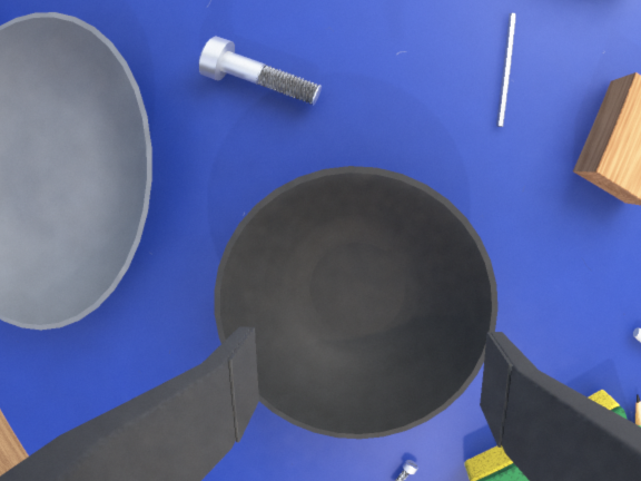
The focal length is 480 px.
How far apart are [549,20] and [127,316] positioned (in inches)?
12.33

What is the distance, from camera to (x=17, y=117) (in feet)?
0.897

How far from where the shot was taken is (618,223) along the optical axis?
0.815 ft

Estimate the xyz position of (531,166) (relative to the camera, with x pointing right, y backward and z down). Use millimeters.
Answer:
(118, -250, -42)

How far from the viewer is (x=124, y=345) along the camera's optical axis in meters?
0.291

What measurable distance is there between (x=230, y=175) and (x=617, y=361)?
266mm

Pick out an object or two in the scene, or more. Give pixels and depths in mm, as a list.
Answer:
- bolt (225, 61): 243 mm
- bowl (358, 301): 267 mm
- block (632, 140): 212 mm

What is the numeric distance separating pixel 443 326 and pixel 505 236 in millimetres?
63

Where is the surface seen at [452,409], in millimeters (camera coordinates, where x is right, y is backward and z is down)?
(79, -275, 104)

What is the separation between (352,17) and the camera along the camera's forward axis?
0.249 meters

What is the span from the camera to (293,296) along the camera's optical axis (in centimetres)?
26.8

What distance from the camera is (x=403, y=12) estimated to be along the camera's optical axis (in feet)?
0.805

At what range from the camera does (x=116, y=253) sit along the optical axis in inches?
10.22

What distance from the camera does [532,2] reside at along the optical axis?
0.236m

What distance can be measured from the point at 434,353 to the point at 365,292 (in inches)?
2.01
